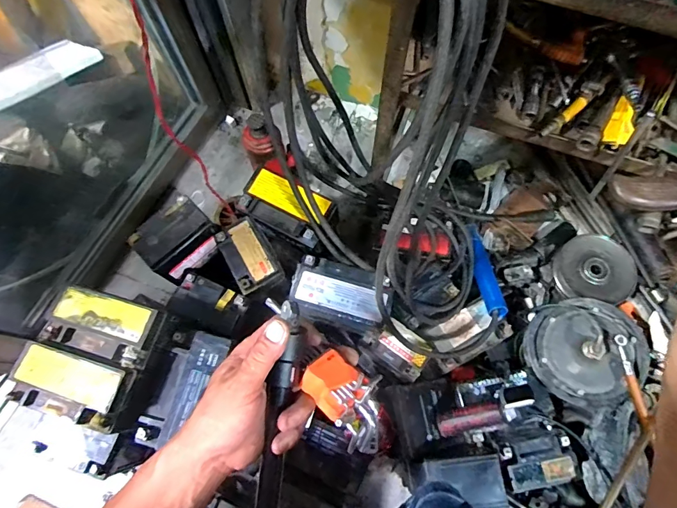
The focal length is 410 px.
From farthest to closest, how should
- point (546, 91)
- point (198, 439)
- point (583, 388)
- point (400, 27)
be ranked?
point (583, 388)
point (546, 91)
point (400, 27)
point (198, 439)

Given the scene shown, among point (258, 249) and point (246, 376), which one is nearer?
point (246, 376)

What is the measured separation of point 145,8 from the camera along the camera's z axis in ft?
2.327

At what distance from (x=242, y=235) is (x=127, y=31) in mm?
483

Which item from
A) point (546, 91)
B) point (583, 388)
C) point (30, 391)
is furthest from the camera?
point (583, 388)

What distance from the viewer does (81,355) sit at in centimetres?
49.2

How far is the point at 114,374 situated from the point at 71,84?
0.524 meters

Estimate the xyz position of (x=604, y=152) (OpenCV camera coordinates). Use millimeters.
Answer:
(351, -134, 538)

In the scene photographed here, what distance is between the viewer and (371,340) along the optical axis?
0.675 metres

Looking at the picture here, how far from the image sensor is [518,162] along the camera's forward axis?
92.2 cm

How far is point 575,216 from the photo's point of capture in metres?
0.863

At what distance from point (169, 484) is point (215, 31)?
2.587ft

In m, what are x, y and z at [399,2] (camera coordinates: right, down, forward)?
(0.061, -0.250, 0.406)

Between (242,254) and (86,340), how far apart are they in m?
0.229

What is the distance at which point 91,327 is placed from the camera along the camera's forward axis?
49.2cm

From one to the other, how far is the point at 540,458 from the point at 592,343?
191mm

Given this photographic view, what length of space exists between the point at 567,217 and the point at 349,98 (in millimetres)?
554

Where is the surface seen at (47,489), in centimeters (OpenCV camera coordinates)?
(-52.6, 42.5, 73.7)

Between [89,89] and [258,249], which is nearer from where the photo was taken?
[258,249]

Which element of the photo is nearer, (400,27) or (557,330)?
(400,27)

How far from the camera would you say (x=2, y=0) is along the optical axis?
735mm

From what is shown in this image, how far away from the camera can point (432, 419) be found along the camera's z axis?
678 mm

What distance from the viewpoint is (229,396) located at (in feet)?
1.093
